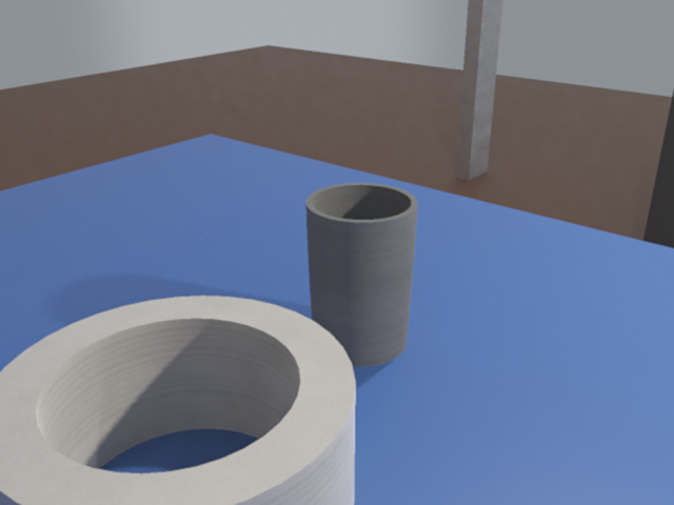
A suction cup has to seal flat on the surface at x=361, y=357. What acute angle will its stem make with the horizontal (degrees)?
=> 3
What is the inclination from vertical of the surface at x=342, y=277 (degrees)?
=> 1
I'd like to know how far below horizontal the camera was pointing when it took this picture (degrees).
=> 25
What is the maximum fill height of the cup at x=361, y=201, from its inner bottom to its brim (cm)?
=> 6.3
